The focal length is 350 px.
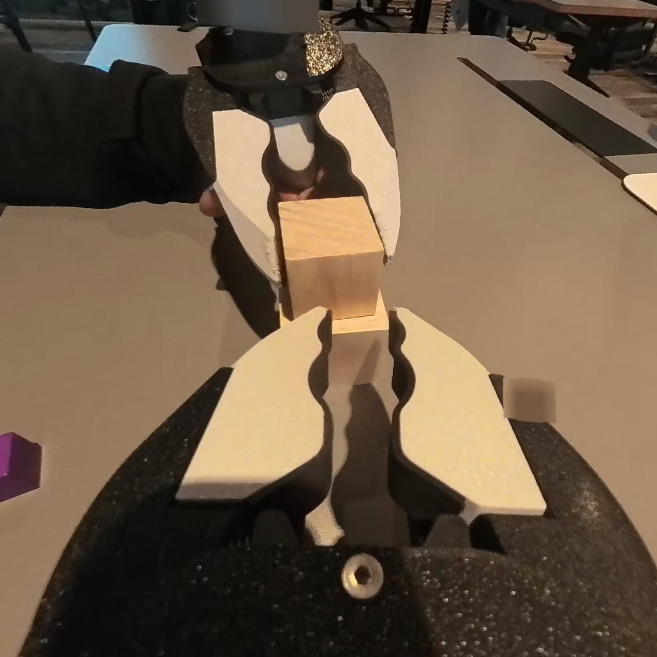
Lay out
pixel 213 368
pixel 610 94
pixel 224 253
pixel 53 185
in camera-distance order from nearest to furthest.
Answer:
1. pixel 213 368
2. pixel 224 253
3. pixel 53 185
4. pixel 610 94

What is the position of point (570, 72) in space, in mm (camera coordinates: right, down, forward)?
(1635, -1715, 2209)

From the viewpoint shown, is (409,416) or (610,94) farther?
(610,94)

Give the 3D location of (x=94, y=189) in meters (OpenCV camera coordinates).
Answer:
(-0.181, -0.108, 0.294)

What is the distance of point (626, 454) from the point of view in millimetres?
171

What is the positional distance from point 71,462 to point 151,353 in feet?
0.209

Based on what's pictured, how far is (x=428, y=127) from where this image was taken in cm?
42.3

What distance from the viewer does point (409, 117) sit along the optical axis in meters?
0.440

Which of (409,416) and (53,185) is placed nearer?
(409,416)

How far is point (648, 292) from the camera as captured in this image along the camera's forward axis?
248 millimetres

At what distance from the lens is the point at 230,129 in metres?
0.174

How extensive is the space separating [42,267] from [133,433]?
153mm

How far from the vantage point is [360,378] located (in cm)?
19.4

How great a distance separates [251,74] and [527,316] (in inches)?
8.66

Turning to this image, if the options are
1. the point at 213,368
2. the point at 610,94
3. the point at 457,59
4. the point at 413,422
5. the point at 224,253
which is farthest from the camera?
the point at 610,94

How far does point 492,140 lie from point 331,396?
393 mm

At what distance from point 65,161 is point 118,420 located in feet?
0.700

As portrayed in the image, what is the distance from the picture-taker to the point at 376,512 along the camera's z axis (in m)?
0.157

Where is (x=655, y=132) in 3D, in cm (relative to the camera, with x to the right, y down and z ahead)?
(45.6, -27.2, 44.4)

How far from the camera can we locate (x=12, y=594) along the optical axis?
142 millimetres

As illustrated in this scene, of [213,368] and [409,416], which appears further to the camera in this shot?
[213,368]

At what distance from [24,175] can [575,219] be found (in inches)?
18.10

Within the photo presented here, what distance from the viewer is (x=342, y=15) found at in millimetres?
3568
